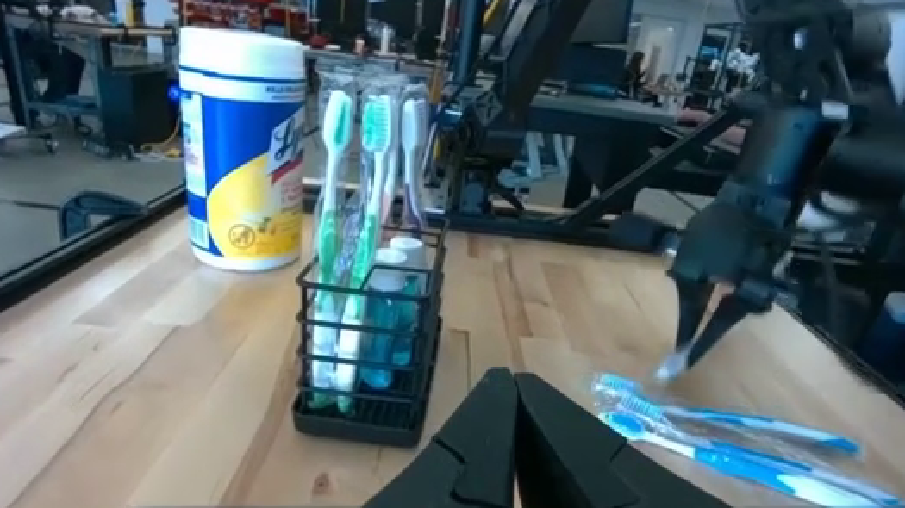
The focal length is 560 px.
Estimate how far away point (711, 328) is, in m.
0.416
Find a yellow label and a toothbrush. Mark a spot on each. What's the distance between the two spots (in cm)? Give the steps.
Yellow label: at (255, 198), depth ~ 52.3 cm
Toothbrush: at (378, 143), depth ~ 31.0 cm
Difference across the image ~ 14.7 cm
Depth difference = 52.3 - 31.0 = 21.3 cm
Distance = sqrt(difference across the image**2 + depth difference**2) = sqrt(14.7**2 + 21.3**2) = 25.9 cm
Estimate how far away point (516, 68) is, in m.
0.609
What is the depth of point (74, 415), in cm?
33.9
